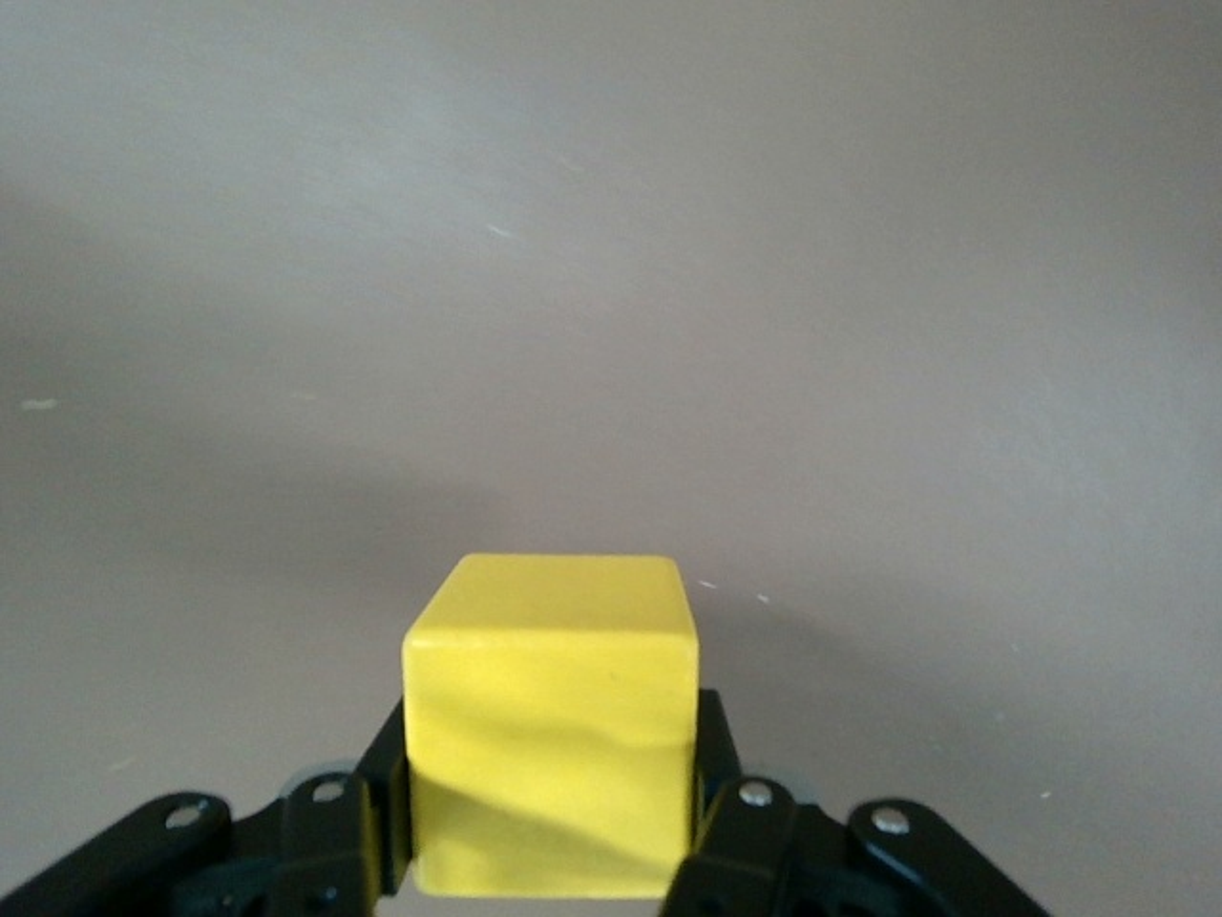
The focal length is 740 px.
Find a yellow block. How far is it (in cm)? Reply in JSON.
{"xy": [554, 679], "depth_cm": 12.3}
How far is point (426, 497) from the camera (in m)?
0.276
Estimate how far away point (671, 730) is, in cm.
12.5
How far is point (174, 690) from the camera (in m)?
0.290
